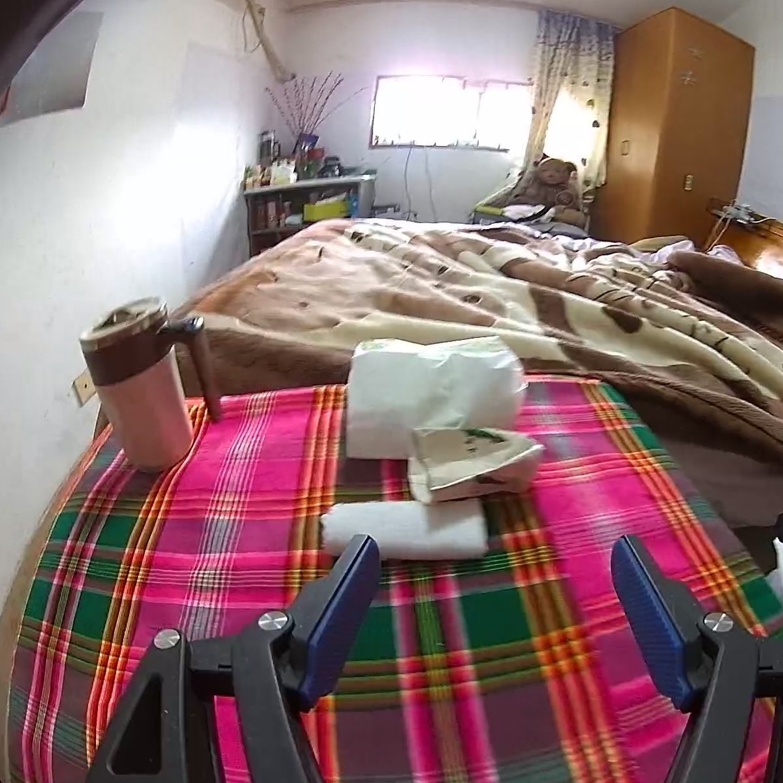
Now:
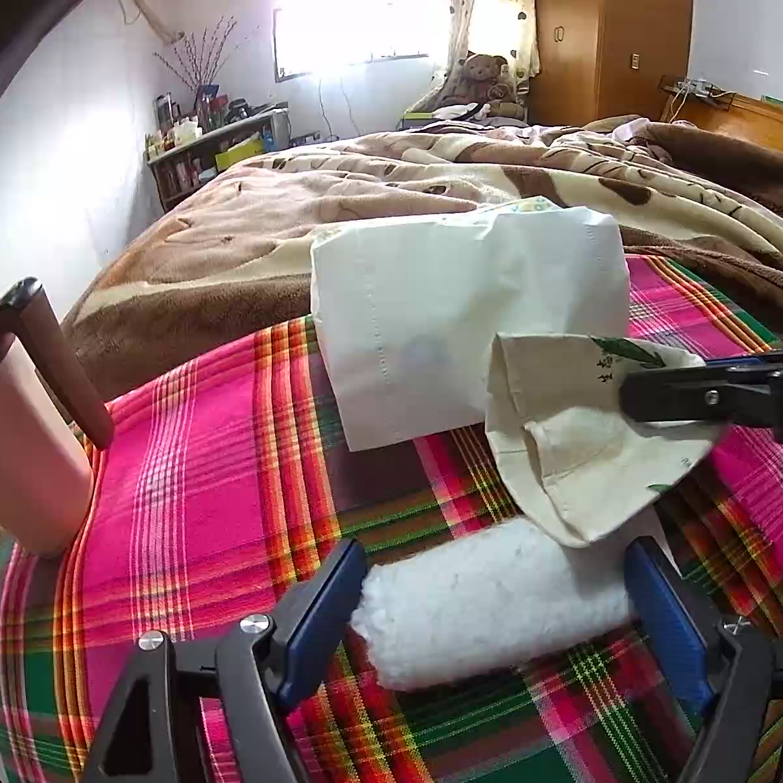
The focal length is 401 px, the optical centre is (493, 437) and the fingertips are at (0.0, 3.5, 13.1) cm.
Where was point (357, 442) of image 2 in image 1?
[352, 453]
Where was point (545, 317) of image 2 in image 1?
[457, 414]
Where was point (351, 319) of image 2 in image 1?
[362, 395]
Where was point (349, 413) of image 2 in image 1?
[350, 439]
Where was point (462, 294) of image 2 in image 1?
[419, 395]
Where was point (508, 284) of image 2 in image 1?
[444, 393]
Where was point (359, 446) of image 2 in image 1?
[353, 455]
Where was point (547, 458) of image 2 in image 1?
[433, 482]
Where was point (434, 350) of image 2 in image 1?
[398, 420]
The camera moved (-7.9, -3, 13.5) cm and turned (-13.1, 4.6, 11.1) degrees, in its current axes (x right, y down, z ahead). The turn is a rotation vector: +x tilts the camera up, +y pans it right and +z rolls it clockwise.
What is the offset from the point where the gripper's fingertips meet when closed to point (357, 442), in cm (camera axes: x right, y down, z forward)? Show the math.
Same point in image 1: (352, 453)
Lens distortion: too large to triangulate
Estimated depth ≈ 13.1 cm
Right of the camera ≈ -4.6 cm
Down from the camera ≈ 0.2 cm
Offset = (right, down, depth) − fingertips = (-4.6, 0.2, 13.1) − (0.0, 3.5, 13.1) = (-4.6, -3.3, 0.0) cm
Is that point where the fingertips would close? no
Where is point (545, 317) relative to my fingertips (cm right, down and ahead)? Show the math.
Same point in image 1: (457, 414)
Lens distortion: small
With the camera's turn undone = (457, 414) rotated by (13.1, -4.6, -11.1) degrees = (409, 330)
Shift in x = 409 − 545 = -136 px
Pixels from centre = 409 − 493 = -84 px
Depth = (focal length × move right − pixels from centre × move ahead) ÷ shift = (401 × (-7.9) − (-84) × 13.5) ÷ (-136) = (-3167.9 − (-1134)) ÷ (-136) = -2033.9 ÷ (-136) = 15.0 cm
Right of the camera ≈ 2.0 cm
Down from the camera ≈ -4.7 cm
Offset = (right, down, depth) − fingertips = (2.0, -4.7, 15.0) − (0.0, 3.5, 13.1) = (2.0, -8.2, 1.9) cm
Is that point where the fingertips would close? no
